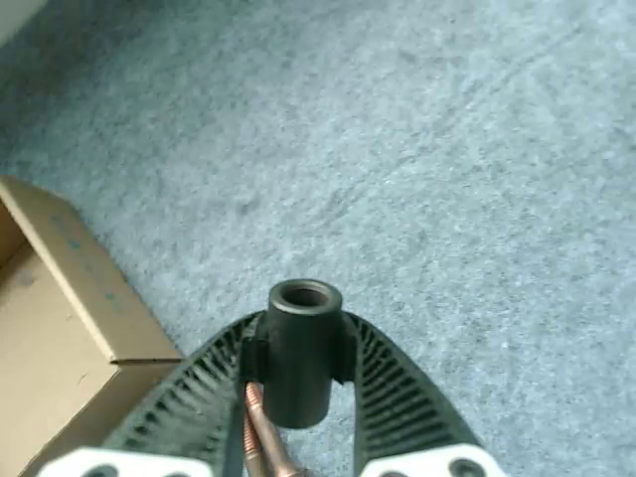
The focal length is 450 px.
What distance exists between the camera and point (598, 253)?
0.20m

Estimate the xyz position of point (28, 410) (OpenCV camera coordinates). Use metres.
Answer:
(-0.184, 0.105, 0.274)

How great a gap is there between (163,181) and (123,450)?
23.0cm

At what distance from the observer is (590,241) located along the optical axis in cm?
20.3

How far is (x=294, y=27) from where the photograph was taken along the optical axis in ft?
0.92

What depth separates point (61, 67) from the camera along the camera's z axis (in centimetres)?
33.6

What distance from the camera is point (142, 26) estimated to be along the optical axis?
0.32 m

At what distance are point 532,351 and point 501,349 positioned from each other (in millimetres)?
13

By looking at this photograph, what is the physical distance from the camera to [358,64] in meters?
0.26

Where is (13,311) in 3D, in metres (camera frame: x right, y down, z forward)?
(-0.208, 0.048, 0.295)

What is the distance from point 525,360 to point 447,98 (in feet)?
0.45

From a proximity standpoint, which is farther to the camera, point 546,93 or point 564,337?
point 546,93

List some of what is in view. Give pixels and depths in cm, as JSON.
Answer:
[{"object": "sleeve", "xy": [299, 371], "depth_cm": 11.3}]

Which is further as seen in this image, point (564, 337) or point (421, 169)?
point (421, 169)

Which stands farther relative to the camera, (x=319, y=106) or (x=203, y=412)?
(x=319, y=106)

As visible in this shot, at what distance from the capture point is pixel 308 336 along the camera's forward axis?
109mm

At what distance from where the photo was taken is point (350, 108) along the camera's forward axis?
0.25 metres
